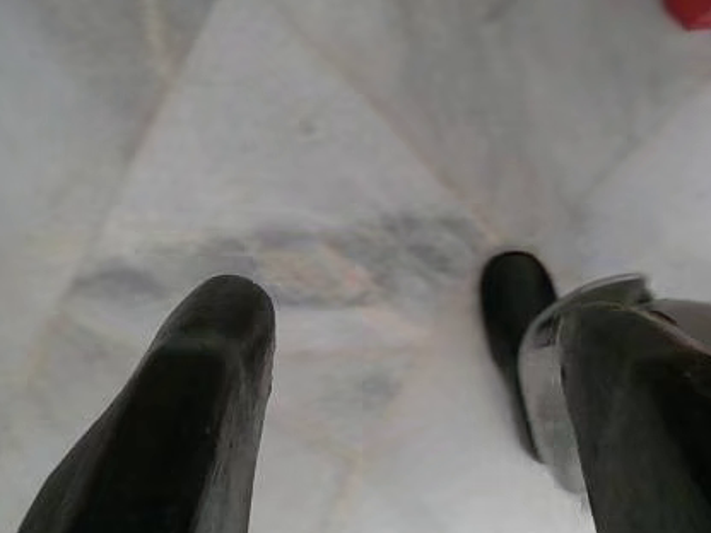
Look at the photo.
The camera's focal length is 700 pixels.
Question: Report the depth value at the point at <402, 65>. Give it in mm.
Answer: Looks like 619 mm.

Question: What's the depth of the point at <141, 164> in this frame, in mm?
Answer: Close to 646 mm.

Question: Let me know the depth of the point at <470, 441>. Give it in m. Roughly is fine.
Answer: About 0.63 m.

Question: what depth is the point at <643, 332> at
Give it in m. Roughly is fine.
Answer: 0.08 m, roughly.

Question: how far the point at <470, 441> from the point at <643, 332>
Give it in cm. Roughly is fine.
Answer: My estimate is 57 cm.

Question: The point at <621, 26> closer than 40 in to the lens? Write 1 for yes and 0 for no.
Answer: 1

